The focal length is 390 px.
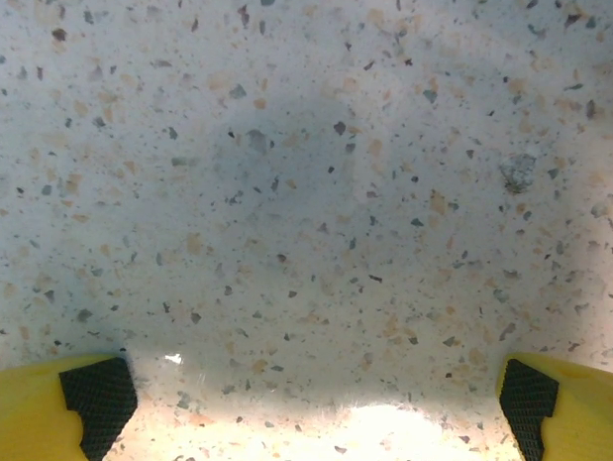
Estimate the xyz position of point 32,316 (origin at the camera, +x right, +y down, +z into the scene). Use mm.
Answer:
(-60, 19, 84)

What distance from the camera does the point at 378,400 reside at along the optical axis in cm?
9.2

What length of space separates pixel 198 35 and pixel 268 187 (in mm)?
33

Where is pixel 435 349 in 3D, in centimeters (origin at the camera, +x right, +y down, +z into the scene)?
(3.0, 2.8, 9.0)

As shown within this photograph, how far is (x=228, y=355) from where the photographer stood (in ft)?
0.288

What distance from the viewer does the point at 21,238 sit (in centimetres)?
8.0

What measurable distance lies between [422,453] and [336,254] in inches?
2.21

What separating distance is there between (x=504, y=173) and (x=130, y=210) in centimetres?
8.0

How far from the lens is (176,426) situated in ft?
0.297

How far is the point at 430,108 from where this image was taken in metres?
0.079

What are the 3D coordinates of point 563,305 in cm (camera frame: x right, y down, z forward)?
(6.0, 1.8, 9.0)

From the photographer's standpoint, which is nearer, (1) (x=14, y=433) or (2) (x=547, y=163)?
(1) (x=14, y=433)

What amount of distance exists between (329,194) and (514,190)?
0.040 m

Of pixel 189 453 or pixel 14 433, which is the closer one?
pixel 14 433

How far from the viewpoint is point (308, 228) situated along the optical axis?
8.3cm

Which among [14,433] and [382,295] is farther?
[382,295]

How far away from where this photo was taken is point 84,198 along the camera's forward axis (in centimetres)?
7.9

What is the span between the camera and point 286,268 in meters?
0.084

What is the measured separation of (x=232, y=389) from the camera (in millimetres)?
89
